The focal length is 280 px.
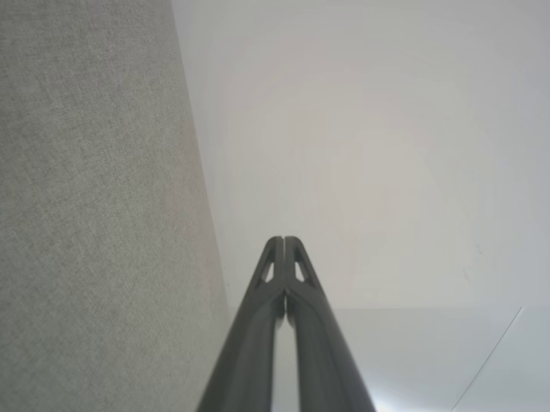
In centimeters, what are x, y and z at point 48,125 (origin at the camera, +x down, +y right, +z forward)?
(-4.4, -12.2, 15.1)

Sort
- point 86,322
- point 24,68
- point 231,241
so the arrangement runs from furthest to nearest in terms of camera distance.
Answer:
point 231,241
point 86,322
point 24,68

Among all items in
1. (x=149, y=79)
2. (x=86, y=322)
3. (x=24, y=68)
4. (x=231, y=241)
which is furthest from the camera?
(x=231, y=241)

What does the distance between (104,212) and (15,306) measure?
0.241 ft

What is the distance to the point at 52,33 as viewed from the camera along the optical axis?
0.486ft

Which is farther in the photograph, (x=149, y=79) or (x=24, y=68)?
(x=149, y=79)

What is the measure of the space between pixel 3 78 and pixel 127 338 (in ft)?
0.623

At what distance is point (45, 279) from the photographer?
155 mm

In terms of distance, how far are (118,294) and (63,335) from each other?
4.6cm

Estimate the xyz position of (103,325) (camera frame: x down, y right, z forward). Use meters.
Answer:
(0.083, -0.119, 0.198)

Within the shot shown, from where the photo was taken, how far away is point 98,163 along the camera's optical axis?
18.9cm

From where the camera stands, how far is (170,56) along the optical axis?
30.2cm

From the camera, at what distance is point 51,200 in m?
0.157

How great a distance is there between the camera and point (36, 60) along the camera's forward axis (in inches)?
5.55

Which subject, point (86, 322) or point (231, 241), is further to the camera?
point (231, 241)

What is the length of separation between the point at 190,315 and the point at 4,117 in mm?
275

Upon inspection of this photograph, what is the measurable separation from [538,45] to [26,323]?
63.7 centimetres

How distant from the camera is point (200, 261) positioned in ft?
1.212

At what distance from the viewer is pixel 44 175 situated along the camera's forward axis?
15.2cm

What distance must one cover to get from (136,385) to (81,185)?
0.174m

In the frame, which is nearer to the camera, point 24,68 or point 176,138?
point 24,68

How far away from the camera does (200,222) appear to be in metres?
0.373

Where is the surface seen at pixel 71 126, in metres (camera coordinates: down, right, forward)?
(-0.047, -0.120, 0.166)
